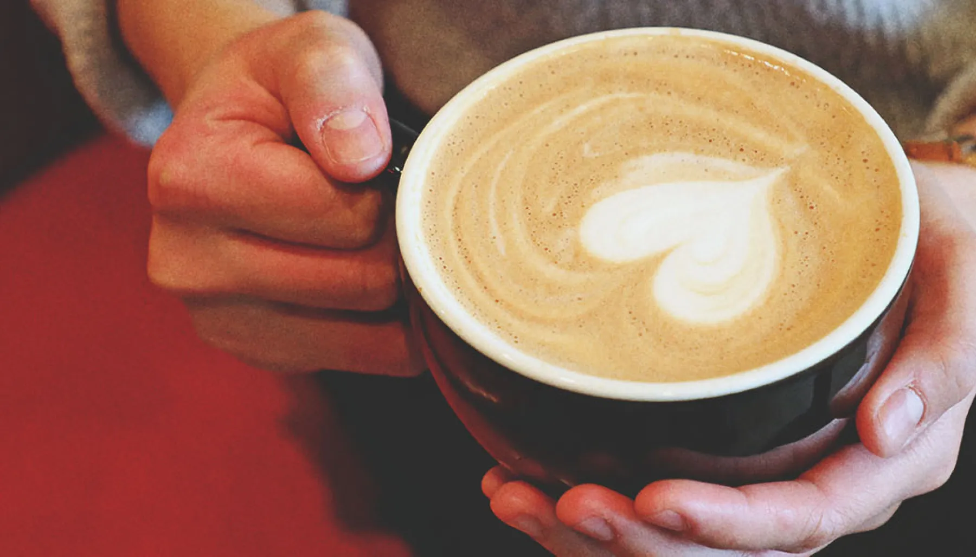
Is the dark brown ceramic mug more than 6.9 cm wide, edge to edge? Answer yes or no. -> Yes
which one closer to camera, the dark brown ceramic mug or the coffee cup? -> The closer one is the dark brown ceramic mug.
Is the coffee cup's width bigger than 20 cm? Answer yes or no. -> No
